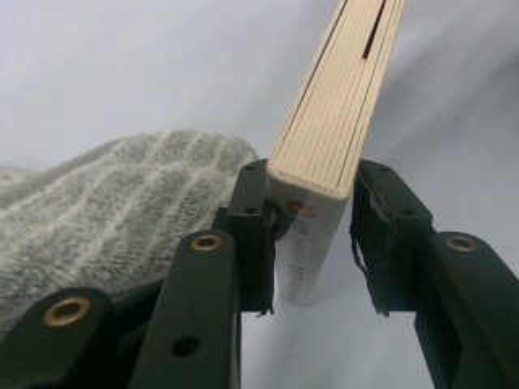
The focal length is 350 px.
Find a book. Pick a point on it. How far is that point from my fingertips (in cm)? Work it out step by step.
Where the fingertips would meet: at (323, 214), depth ≈ 11.2 cm
Book: at (312, 166), depth ≈ 7.9 cm
Forward = object depth − fingertip depth = 7.9 − 11.2 = -3.3 cm
Right of the fingertips ≈ -0.6 cm
Down from the fingertips ≈ -1.3 cm
Total distance = √(forward² + right² + down²) = √((-3.3)² + (-0.6)² + (-1.3)²) = 3.6 cm
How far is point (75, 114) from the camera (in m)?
0.227
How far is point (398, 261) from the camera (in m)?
0.079
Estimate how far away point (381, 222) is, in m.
0.081
